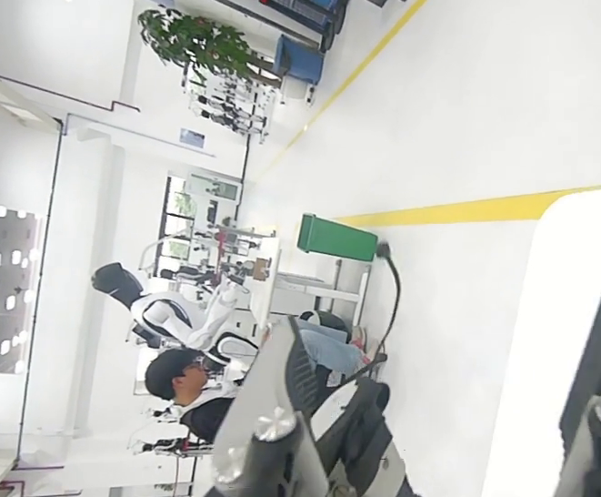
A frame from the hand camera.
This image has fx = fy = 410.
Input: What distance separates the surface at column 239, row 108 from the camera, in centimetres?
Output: Around 633.7 cm.
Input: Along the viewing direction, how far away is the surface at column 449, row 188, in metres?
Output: Approximately 1.966 m.
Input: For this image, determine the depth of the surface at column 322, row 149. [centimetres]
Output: About 460.5 cm from the camera.
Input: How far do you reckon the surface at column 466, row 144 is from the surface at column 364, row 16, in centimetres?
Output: About 273.2 cm apart.
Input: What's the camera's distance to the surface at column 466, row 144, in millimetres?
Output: The camera is 1902 mm from the surface at column 466, row 144.
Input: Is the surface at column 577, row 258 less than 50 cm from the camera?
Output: Yes.
